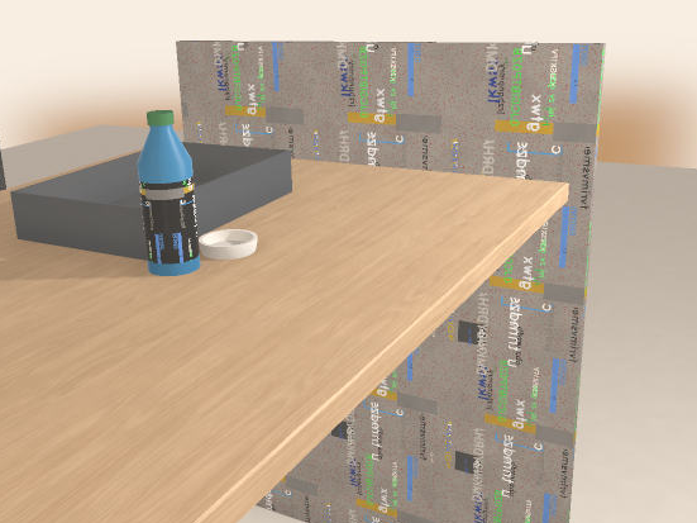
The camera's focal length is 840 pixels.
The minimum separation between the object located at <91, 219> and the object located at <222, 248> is 34 mm.
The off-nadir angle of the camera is 71 degrees.
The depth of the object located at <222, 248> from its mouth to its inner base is 13 mm.
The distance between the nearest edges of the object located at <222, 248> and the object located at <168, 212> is 14 mm.
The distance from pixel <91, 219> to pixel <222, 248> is 177 mm.
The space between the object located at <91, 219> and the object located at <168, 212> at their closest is 13 mm.
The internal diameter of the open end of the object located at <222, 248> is 64 mm.
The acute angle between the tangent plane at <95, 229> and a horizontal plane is 90 degrees.
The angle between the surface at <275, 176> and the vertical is 0 degrees.
